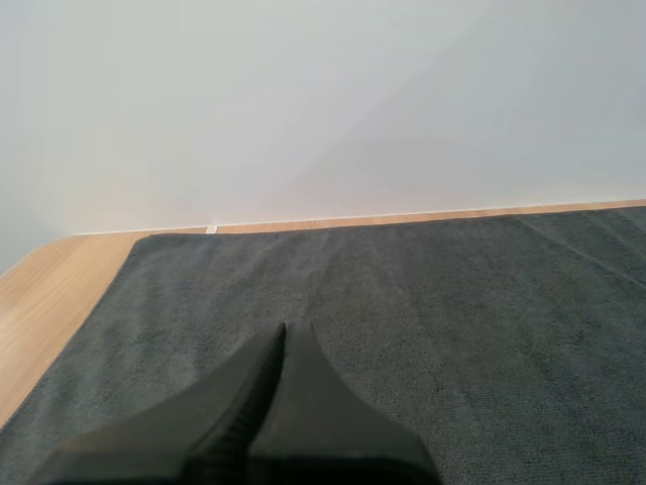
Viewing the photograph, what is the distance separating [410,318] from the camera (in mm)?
323

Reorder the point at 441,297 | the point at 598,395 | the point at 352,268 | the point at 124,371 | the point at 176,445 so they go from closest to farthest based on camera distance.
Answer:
the point at 176,445, the point at 598,395, the point at 124,371, the point at 441,297, the point at 352,268

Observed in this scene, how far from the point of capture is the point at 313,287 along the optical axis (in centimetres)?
36.6

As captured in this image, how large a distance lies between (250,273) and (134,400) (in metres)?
0.156

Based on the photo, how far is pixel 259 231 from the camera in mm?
479

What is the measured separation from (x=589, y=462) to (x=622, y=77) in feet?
1.301

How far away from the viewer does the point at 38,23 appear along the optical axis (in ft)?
1.230

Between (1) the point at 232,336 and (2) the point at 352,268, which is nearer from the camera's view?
(1) the point at 232,336

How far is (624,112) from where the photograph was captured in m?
0.435

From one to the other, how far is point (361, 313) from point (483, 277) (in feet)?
0.410

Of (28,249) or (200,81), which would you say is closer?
(200,81)

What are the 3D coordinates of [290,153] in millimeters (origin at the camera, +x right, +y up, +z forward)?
(-46, 101, 452)

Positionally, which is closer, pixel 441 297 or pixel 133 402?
pixel 133 402

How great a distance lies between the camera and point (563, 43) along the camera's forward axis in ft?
1.299

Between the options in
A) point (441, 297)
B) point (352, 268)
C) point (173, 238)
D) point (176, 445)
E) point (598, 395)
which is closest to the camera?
point (176, 445)

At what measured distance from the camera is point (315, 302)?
0.347m

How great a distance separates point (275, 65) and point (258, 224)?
0.617ft

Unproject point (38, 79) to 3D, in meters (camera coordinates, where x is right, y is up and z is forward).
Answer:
(-0.301, 0.167, 0.402)

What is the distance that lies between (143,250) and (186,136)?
0.137 m

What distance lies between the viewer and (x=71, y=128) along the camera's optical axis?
0.430 meters

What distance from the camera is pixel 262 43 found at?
389 mm

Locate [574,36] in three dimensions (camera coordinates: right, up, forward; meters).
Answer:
(0.247, 0.206, 0.393)

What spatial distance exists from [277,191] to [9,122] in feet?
0.981
